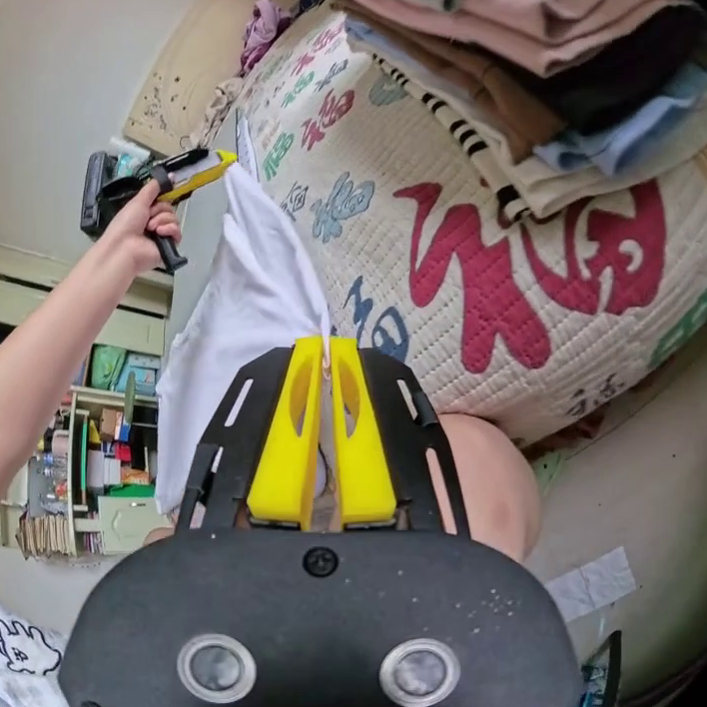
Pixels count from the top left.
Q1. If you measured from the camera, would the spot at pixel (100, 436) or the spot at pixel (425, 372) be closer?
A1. The spot at pixel (425, 372).

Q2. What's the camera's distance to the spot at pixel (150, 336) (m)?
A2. Approximately 2.46m.

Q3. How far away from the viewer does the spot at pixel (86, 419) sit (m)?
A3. Approximately 1.68m.

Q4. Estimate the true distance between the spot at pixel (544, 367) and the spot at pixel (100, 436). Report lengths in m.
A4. Approximately 2.99m.

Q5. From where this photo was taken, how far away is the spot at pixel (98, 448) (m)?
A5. Approximately 1.84m.

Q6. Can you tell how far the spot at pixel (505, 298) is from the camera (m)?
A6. Approximately 0.18m.

